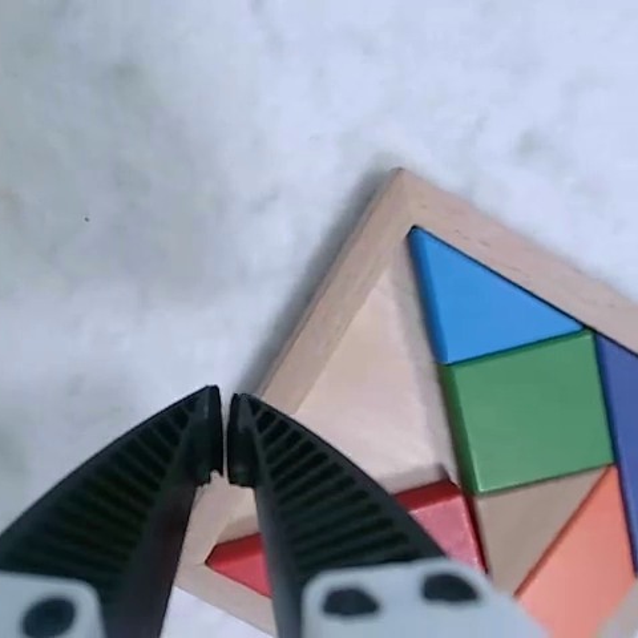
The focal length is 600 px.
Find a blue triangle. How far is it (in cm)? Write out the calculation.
Position in the image: (479, 313)
Endpoints: (446, 364), (498, 276)
Size in pixels = √((498 − 446)² + (364 − 276)²) = 102 px
Real size ≈ 2.4 cm
Distance from the camera = focal length × real size / size in pixels = 600 × 2.4 / 102 = 14.1 cm
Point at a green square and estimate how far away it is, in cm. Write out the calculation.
Position in the image: (525, 406)
Endpoints: (453, 430), (602, 396)
Size in pixels = √((602 − 453)² + (430 − 396)²) = 153 px
Real size ≈ 3.6 cm
Distance from the camera = focal length × real size / size in pixels = 600 × 3.6 / 153 = 14.1 cm
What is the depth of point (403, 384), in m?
0.153
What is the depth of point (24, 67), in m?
0.142
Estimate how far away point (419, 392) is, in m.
0.153
